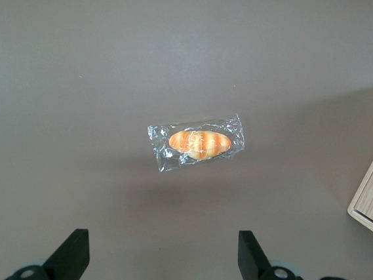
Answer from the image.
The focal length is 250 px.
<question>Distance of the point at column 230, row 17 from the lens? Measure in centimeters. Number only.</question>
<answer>51.0</answer>
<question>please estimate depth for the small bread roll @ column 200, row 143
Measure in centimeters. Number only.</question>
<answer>50.8</answer>
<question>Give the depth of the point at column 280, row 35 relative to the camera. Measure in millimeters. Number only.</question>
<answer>524</answer>
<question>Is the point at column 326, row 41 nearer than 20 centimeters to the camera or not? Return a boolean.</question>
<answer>False</answer>
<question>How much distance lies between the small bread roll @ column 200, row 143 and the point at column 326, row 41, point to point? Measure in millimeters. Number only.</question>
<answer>339</answer>
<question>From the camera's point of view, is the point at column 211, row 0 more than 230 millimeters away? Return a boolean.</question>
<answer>True</answer>
